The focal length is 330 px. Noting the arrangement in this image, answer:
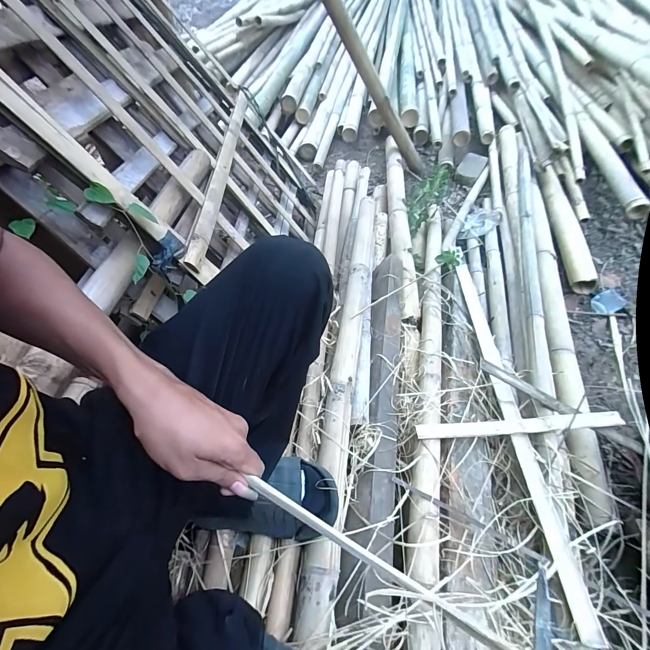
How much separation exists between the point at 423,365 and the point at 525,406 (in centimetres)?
23.7

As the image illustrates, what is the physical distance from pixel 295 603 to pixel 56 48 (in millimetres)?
943

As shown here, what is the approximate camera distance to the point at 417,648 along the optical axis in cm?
43.5

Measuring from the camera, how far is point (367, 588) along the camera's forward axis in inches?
18.27

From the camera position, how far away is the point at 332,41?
6.658 ft

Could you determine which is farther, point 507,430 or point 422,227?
point 422,227

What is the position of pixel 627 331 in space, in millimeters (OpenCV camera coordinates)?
(972, 20, 1050)

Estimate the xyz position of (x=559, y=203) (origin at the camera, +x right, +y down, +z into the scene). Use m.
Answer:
(0.938, -0.484, 1.305)

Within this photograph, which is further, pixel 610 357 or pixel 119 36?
pixel 610 357

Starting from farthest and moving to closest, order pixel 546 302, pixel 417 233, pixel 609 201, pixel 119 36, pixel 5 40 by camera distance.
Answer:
pixel 609 201, pixel 417 233, pixel 546 302, pixel 119 36, pixel 5 40

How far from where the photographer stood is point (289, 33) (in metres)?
2.227

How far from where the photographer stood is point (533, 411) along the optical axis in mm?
717

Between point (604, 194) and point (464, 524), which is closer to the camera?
point (464, 524)

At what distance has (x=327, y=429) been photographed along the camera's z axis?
1.967ft

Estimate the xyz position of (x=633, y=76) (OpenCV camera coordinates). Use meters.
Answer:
(1.356, -1.090, 1.436)

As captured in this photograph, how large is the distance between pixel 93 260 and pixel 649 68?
2.177 meters

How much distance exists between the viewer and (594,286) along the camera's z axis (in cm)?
107.6

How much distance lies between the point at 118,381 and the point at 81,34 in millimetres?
772

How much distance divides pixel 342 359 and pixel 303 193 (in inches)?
32.08

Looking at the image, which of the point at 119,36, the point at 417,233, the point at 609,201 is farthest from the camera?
the point at 609,201

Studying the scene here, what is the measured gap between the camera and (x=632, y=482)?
0.793 m

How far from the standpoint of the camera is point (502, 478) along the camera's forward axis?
0.667 m

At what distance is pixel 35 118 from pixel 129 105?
32.9cm
